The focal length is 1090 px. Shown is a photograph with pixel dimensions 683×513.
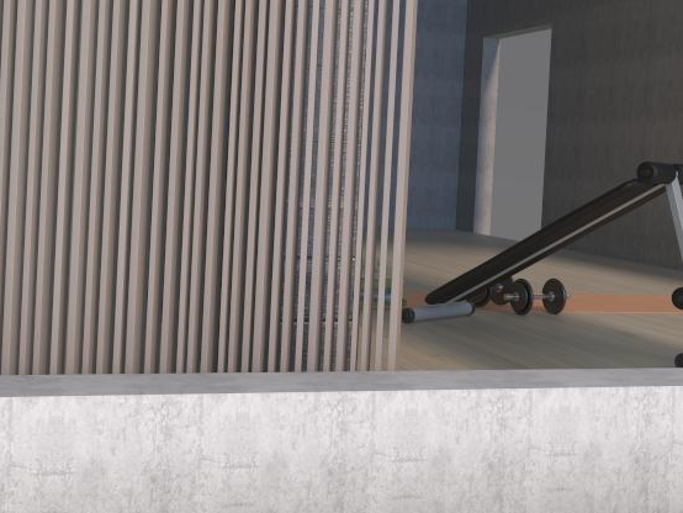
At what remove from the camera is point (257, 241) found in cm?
226

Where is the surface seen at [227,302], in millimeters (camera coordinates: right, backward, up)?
(-231, -2222, -93)

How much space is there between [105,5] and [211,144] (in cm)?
34

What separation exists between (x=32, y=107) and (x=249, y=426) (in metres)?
0.72

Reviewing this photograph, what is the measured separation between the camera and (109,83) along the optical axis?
213 centimetres

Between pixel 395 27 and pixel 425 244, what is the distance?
23.8ft

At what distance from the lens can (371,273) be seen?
2.32 meters

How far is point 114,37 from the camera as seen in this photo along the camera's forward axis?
2.09 meters

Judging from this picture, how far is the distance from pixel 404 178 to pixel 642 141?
6.79m

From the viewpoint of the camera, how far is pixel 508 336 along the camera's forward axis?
460cm

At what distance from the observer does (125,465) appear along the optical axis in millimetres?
1968

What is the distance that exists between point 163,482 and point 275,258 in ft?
1.65

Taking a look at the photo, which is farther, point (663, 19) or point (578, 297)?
point (663, 19)

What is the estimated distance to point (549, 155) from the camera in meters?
10.1

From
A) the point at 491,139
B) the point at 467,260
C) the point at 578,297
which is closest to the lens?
the point at 578,297

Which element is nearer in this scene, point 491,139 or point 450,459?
point 450,459

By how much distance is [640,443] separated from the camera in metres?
2.31

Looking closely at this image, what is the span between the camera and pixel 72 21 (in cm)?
206

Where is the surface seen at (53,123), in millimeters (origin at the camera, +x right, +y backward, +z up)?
(-554, -2079, 255)

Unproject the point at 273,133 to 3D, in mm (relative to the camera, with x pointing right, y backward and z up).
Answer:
(-140, -2218, 250)

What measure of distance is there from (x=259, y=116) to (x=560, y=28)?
323 inches

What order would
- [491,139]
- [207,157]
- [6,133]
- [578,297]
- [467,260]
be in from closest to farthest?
[6,133] → [207,157] → [578,297] → [467,260] → [491,139]

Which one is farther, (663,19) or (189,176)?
(663,19)
